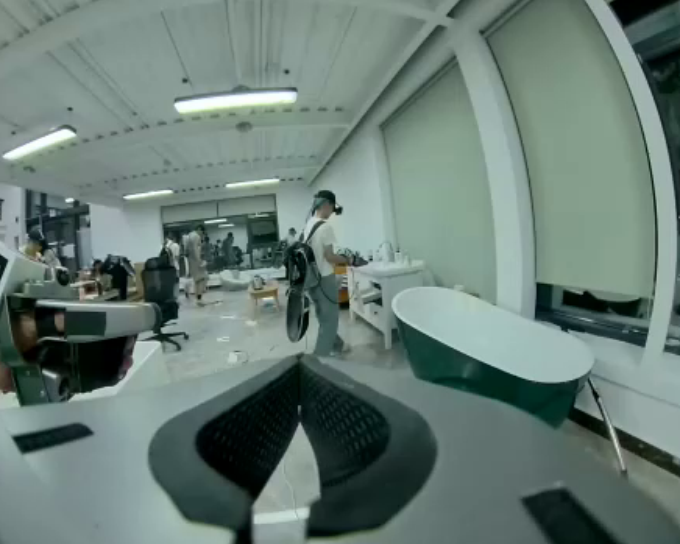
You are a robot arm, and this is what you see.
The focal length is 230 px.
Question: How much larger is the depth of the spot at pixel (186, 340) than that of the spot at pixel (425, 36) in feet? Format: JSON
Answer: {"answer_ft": 4.3}

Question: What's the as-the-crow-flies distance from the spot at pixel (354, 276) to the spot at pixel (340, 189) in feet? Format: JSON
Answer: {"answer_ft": 6.5}

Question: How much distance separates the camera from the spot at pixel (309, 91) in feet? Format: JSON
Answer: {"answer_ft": 7.2}

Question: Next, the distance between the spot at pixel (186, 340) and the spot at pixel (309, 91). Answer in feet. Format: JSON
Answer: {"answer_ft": 11.2}

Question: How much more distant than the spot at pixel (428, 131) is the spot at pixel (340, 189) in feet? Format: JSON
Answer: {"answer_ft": 6.6}

